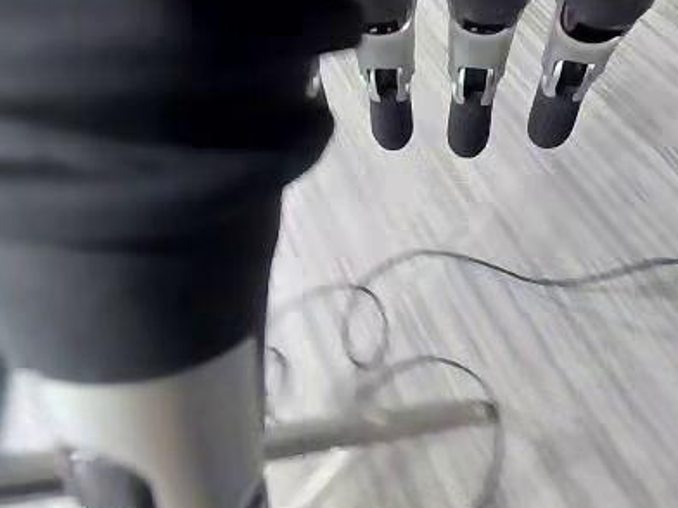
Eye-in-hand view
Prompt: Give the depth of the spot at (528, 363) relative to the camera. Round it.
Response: Approximately 64 cm.

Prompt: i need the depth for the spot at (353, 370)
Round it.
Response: Approximately 87 cm.

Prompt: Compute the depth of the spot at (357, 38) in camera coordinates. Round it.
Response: Approximately 6 cm.

